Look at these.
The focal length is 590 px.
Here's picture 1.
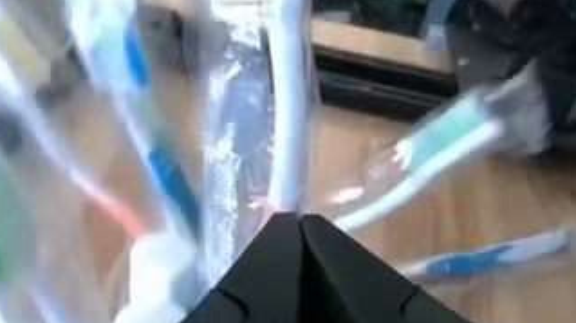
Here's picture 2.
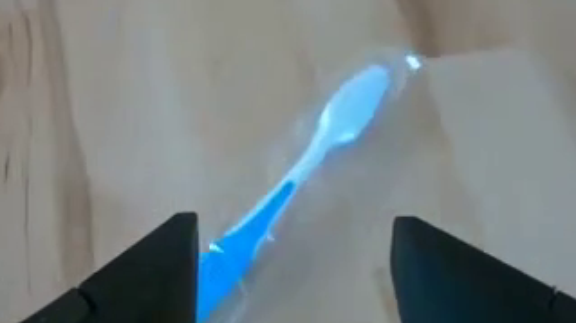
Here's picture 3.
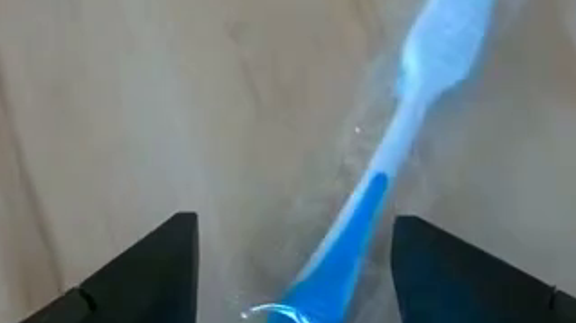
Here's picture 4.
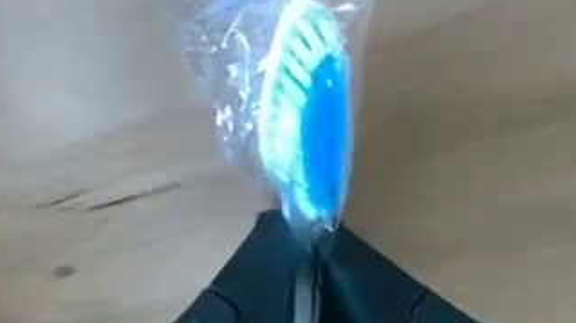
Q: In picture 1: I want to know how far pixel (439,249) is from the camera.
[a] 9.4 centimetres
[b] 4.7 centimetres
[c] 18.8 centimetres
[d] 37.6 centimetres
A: d
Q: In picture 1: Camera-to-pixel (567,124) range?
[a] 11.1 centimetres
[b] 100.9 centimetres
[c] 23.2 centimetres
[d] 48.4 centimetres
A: d
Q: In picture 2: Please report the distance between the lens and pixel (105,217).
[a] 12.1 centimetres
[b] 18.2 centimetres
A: b
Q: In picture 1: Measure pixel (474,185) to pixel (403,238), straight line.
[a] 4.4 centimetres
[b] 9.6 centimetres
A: b
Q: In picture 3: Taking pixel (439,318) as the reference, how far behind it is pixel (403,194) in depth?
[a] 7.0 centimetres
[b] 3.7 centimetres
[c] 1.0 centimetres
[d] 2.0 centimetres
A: b
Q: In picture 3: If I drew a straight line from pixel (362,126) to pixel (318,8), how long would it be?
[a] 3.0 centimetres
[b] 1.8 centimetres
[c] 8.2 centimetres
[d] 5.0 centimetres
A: a
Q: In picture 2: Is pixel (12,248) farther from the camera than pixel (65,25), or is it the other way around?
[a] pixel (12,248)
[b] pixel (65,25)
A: b
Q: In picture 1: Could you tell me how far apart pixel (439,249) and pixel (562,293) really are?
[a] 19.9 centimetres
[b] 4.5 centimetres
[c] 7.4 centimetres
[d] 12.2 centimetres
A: c
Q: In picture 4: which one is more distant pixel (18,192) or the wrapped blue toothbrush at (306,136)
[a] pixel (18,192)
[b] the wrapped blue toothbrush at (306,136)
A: a
